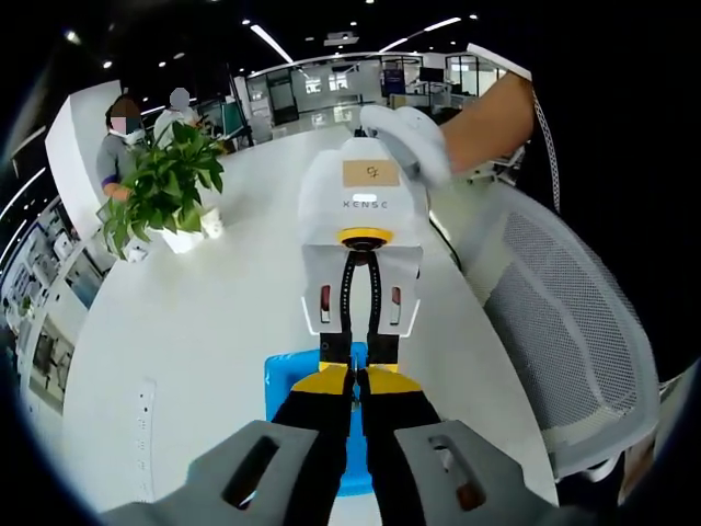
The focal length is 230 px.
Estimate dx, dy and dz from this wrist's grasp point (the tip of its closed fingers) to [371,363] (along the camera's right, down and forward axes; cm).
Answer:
(0.9, 1.1, 3.6)

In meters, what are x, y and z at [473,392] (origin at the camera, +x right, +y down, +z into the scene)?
(0.147, 0.159, 0.226)

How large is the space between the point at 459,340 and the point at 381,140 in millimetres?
275

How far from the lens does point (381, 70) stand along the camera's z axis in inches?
147.74

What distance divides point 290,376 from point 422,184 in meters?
0.27

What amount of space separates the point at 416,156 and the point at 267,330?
0.32 metres

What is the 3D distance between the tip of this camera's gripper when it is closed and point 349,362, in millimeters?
43

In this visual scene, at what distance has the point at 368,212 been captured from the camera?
9.8 centimetres

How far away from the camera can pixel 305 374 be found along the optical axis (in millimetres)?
270

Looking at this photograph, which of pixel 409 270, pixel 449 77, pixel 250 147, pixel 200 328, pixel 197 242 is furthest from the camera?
pixel 449 77

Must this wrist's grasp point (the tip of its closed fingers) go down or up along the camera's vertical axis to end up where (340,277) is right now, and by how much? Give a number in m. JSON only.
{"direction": "up", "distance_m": 0.049}

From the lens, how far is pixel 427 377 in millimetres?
254

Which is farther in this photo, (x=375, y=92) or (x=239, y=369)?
(x=375, y=92)

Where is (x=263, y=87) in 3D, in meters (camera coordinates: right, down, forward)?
(-2.103, -4.088, 3.876)

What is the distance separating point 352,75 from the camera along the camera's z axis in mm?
3857

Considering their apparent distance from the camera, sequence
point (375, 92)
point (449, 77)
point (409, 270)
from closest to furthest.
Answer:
point (409, 270), point (449, 77), point (375, 92)

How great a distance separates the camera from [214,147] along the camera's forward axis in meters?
0.45

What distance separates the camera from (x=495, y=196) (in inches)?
12.19

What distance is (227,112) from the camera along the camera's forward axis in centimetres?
113.4

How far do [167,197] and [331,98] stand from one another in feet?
17.43

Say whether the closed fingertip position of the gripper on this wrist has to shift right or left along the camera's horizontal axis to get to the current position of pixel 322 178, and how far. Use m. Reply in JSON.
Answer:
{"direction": "left", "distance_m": 0.018}

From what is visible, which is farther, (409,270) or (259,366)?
(259,366)

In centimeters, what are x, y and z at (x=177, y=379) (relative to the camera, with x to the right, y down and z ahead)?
(-29.2, 19.1, 26.3)

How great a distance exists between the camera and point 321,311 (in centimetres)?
15.8

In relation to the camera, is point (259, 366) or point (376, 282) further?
point (259, 366)

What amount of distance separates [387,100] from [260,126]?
2859 millimetres

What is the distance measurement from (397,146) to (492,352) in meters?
0.29
